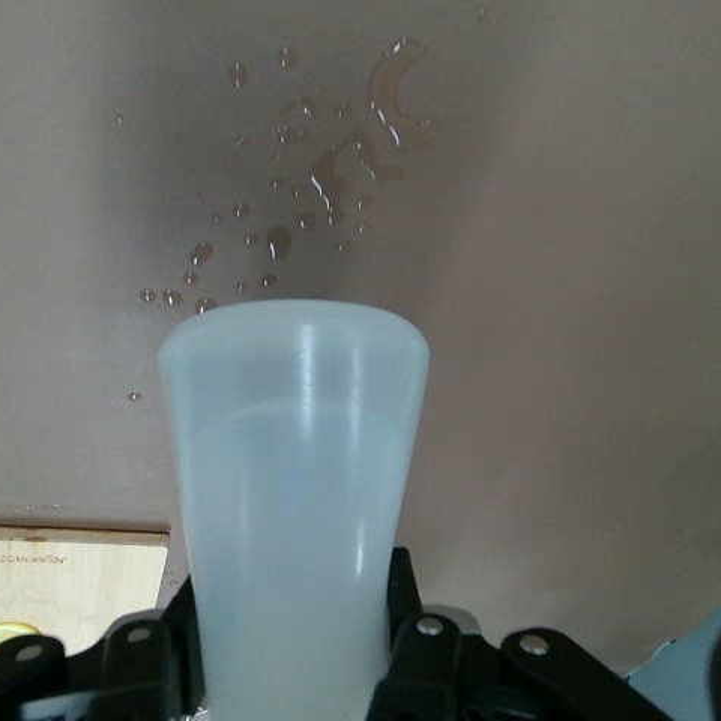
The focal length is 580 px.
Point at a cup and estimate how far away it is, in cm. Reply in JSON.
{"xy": [295, 397], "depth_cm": 13.2}
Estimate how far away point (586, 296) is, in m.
0.44
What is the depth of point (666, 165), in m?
0.38
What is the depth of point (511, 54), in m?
0.32
